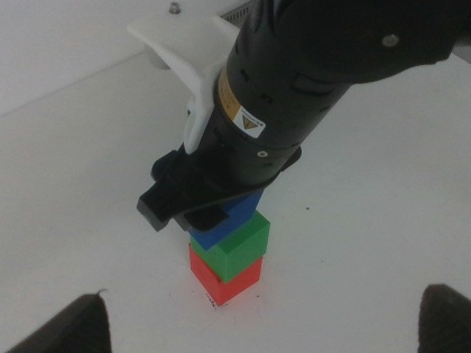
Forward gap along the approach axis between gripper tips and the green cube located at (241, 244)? Counting only the direction the gripper points, the green cube located at (241, 244) is ahead of the jaw tips by 0.273 m.
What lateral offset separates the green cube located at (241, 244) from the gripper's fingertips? The side offset from the fingertips to the green cube located at (241, 244) works out to 0.008 m left.
